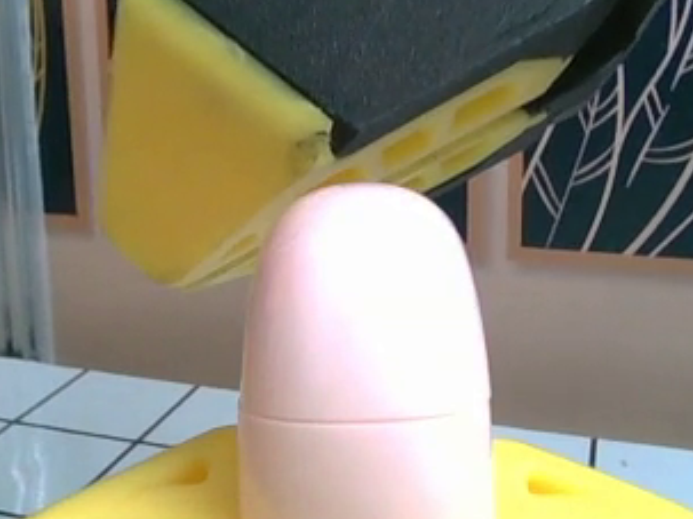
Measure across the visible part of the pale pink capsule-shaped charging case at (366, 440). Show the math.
Actual size ≈ 1.9 cm
Opposite edges: (238, 443), (490, 439)
Size in pixels = √((490 − 238)² + (443 − 439)²) = 252 px
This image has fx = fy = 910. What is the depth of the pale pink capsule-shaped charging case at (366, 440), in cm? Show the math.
Distance = focal length × actual size / size in pixels = 910 × 1.9 / 252 = 6.9 cm
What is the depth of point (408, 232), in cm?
7.4
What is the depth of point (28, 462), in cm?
59.2
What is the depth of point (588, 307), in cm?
68.5
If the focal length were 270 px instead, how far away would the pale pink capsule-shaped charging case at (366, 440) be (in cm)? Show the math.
Distance = focal length × actual size / size in pixels = 270 × 1.9 / 252 = 2.0 cm
